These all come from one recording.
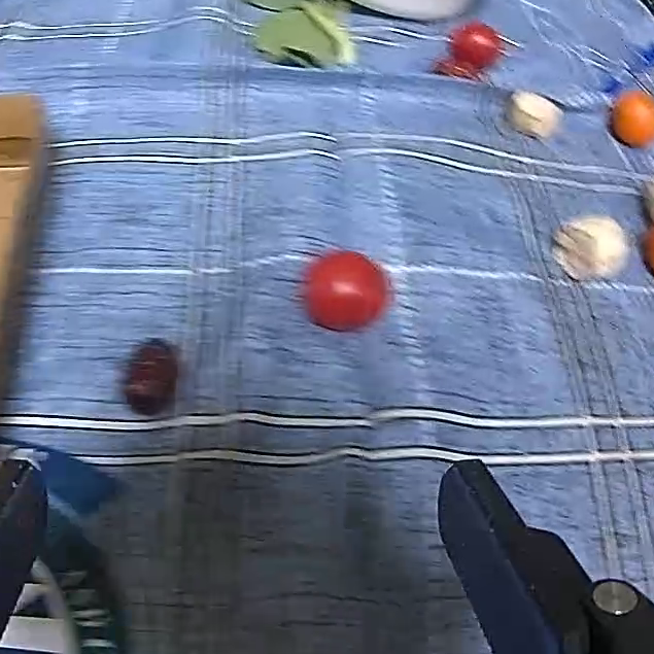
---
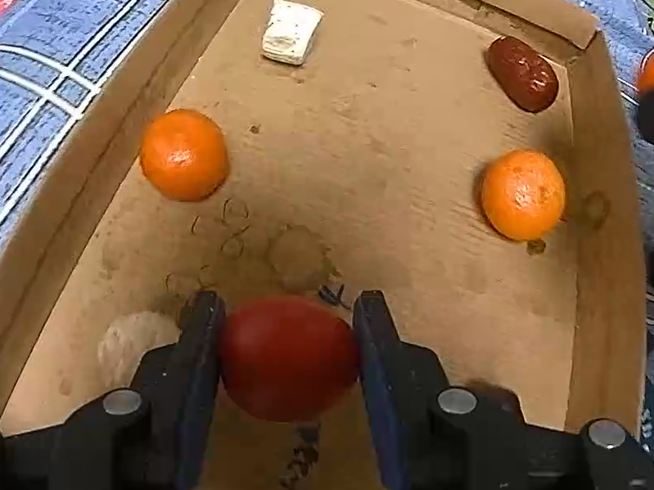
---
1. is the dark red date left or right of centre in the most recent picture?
right
